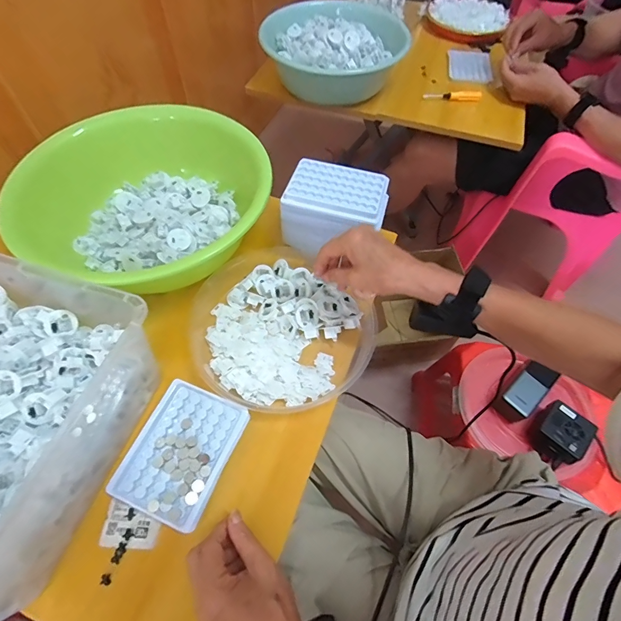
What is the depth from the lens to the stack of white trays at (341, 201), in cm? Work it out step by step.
Edges: (280, 205), (387, 205)
Real span parallel to the image plane ≈ 15.3 cm
Span in pixels = 387 - 280 = 107 px
Focal length ≈ 370 px
Distance from the camera = focal length · real span / span in pixels = 370 · 15.3 / 107 = 52.9 cm
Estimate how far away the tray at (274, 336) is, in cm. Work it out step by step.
Edges: (189, 329), (377, 329)
Real span parallel to the image plane ≈ 25.1 cm
Span in pixels = 377 - 189 = 188 px
Distance from the camera = focal length · real span / span in pixels = 370 · 25.1 / 188 = 49.4 cm
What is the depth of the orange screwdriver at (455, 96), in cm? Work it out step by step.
Edges: (422, 96), (481, 96)
Real span parallel to the image plane ≈ 12.7 cm
Span in pixels = 481 - 422 = 59 px
Distance from the camera = focal length · real span / span in pixels = 370 · 12.7 / 59 = 79.6 cm
